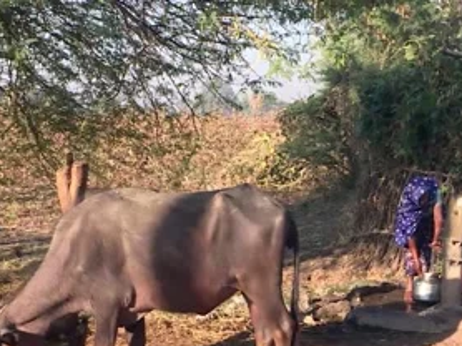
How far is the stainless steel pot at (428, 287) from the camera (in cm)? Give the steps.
Endpoints: (426, 272), (426, 303)
Physical size ≈ 32.6 cm
Size in the image = 303 - 272 = 31 px
Focal length ≈ 920 px
Distance = focal length * physical size / size in the image = 920 * 32.6 / 31 = 967.5 cm
